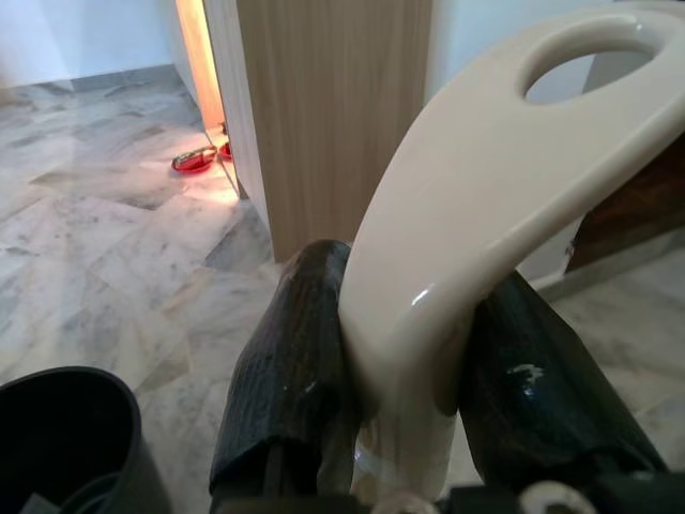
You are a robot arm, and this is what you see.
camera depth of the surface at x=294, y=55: 91.5 cm.
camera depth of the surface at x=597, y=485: 6.1 cm.
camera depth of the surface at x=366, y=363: 6.1 cm.
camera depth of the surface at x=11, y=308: 107.9 cm.
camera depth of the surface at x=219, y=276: 115.7 cm.
